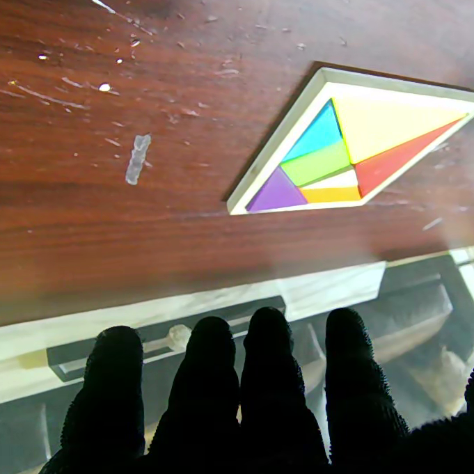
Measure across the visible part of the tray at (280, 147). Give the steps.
Physical size ≈ 18.1 cm
Opposite edges: (240, 214), (412, 79)
Size in pixels = √((412 − 240)² + (214 − 79)²) = 219 px
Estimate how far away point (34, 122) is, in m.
0.193
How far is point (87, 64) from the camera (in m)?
0.171
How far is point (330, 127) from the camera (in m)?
0.267
